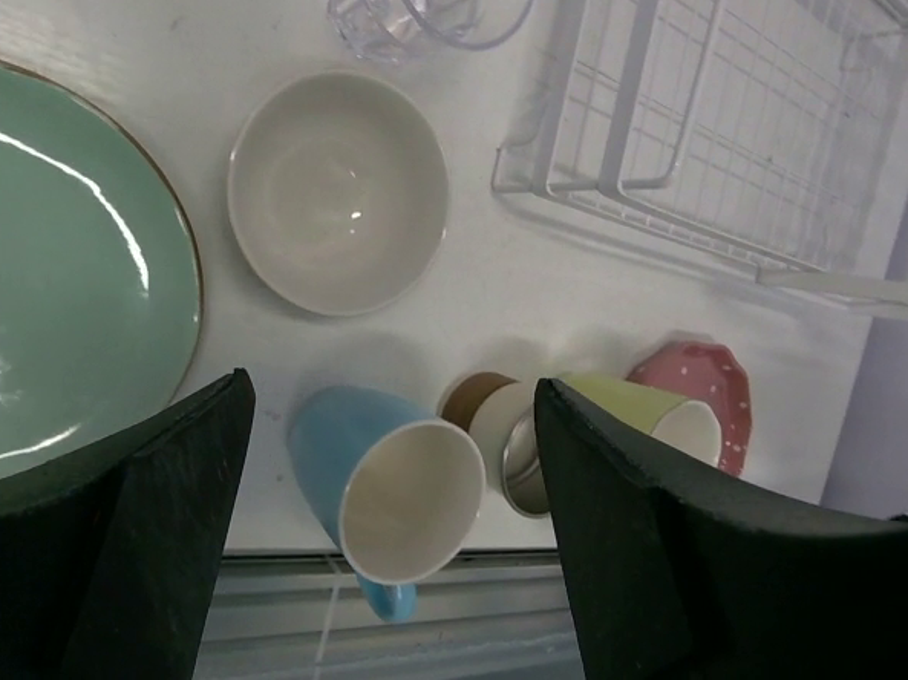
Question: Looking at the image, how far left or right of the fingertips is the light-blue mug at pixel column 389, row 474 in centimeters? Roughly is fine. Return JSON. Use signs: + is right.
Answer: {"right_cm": -1}

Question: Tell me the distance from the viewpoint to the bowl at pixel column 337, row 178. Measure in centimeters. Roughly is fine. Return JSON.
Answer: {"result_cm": 35}

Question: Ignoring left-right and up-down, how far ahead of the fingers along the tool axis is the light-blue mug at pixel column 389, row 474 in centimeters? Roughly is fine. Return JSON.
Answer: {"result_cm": 6}

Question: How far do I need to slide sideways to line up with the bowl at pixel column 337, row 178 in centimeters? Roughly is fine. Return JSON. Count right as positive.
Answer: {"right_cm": -4}

